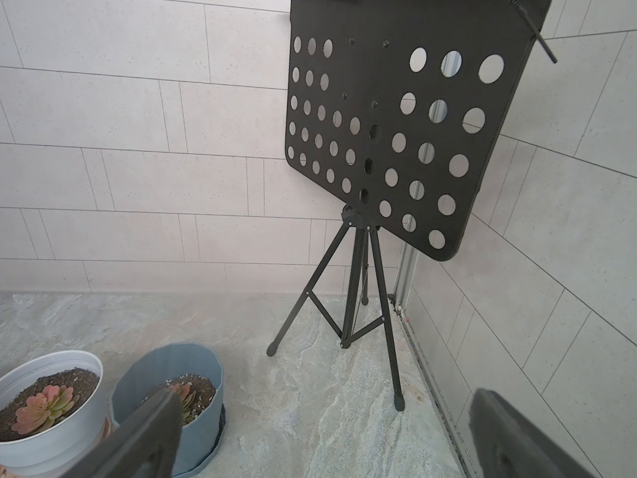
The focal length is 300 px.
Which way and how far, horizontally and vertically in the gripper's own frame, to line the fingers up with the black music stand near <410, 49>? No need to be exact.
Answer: Right: 10 cm, up: 11 cm.
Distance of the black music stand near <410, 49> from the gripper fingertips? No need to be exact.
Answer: 37 cm.
